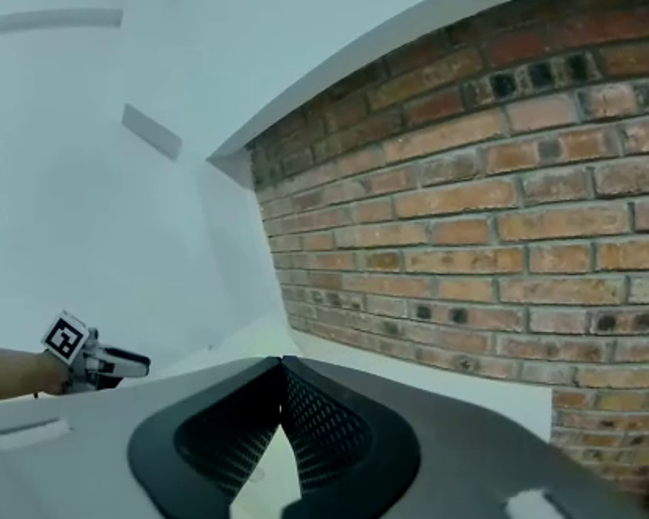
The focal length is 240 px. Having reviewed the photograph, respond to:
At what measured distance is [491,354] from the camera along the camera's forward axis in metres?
0.448

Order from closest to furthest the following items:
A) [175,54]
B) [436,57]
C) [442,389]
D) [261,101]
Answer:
1. [436,57]
2. [261,101]
3. [442,389]
4. [175,54]

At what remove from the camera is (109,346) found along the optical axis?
1.106 feet

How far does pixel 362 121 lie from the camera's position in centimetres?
47.7

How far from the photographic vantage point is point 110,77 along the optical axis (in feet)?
1.640

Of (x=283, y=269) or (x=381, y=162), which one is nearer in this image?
(x=381, y=162)

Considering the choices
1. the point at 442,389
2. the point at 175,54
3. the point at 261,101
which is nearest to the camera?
the point at 261,101

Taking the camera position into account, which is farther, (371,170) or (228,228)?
(228,228)

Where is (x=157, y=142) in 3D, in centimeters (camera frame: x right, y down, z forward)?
(-55.7, -40.0, 62.8)

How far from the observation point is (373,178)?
510 millimetres

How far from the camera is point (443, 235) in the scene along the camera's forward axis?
453 mm

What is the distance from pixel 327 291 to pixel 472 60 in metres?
0.638

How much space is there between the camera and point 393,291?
563 millimetres

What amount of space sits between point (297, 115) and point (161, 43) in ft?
1.879

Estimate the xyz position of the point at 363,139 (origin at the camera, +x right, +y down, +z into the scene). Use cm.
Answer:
(9.2, -26.2, 48.9)

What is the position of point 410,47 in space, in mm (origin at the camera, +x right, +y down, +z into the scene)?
(182, -397, 354)

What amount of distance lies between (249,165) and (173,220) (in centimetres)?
32.9

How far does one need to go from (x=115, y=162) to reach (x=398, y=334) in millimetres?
1003

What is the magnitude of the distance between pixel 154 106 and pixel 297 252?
25.98 inches

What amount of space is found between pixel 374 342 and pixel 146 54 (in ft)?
3.854

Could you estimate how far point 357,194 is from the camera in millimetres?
546

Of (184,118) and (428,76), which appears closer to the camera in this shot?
(428,76)

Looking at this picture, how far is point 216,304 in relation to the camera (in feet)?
2.394
